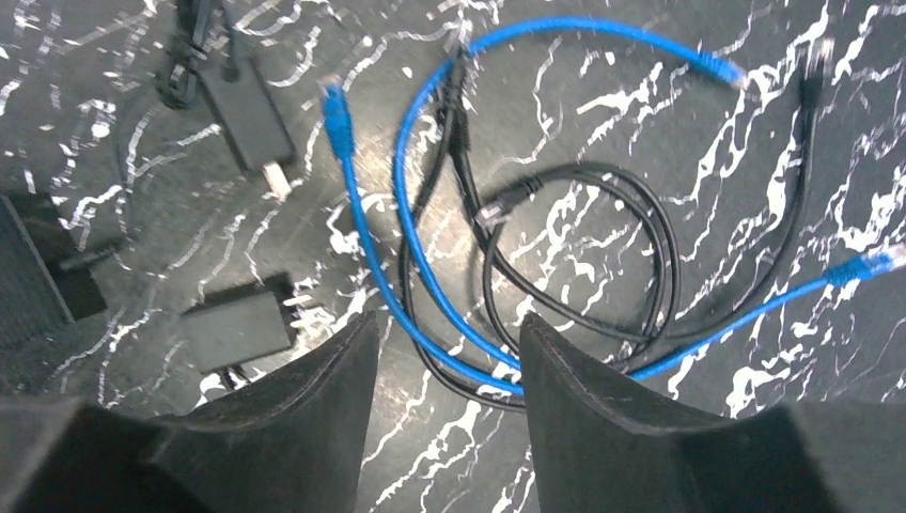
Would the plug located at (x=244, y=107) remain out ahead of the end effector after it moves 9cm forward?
Yes

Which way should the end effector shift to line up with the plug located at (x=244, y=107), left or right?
left

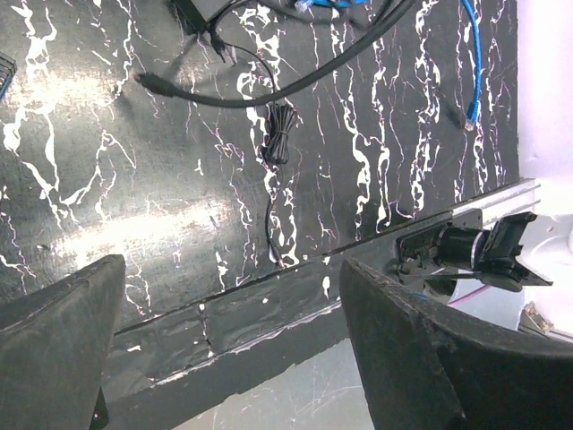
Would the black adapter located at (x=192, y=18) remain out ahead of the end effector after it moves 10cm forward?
Yes

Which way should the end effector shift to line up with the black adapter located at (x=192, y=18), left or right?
left

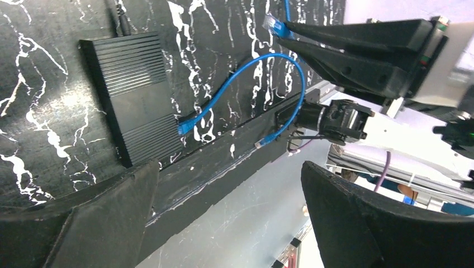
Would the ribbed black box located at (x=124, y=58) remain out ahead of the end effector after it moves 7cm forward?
Yes

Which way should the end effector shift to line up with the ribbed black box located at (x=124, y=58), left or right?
left

